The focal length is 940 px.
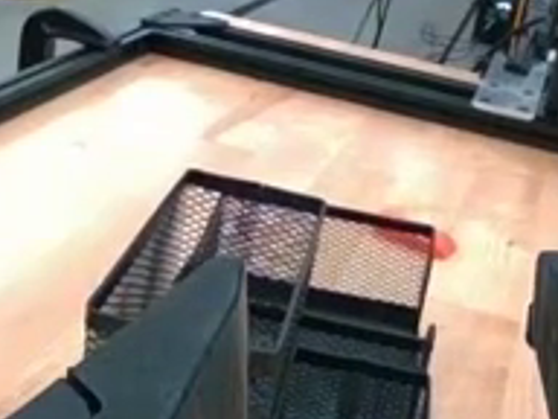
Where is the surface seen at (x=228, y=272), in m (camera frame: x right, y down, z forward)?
(-0.005, 0.006, 0.102)

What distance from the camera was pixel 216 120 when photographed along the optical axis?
2.224 feet

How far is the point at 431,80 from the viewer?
79.6cm

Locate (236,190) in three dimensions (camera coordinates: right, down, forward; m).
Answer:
(-0.015, -0.008, 0.340)

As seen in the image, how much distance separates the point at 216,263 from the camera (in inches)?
4.03

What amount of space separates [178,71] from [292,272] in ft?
1.484

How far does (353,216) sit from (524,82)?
0.406 metres

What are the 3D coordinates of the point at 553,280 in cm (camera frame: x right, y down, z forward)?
(2.9, 0.7, 10.0)

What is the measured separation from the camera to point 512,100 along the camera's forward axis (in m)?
0.760

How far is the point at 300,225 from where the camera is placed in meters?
0.339

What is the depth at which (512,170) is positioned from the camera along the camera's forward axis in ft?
2.228

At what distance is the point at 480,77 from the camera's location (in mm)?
840

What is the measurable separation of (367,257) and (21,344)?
164 millimetres

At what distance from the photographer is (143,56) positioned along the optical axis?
0.785 m

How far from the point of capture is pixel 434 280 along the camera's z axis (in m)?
0.511
